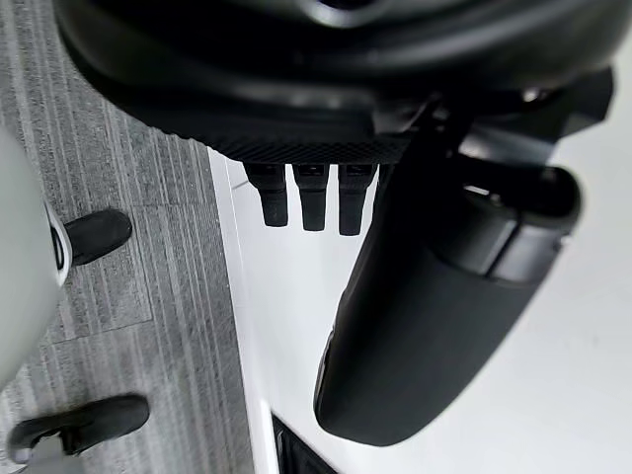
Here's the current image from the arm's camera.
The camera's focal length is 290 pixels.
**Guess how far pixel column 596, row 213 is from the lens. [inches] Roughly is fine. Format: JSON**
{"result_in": 6}

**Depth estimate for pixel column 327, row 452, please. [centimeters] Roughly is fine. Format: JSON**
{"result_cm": 43}

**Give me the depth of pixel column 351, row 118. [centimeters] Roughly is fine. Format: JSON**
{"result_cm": 5}

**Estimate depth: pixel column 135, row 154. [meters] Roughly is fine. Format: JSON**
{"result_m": 0.55}

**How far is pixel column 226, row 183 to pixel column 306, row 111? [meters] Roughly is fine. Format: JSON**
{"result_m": 0.58}

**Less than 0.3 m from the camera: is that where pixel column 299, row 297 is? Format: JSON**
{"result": false}

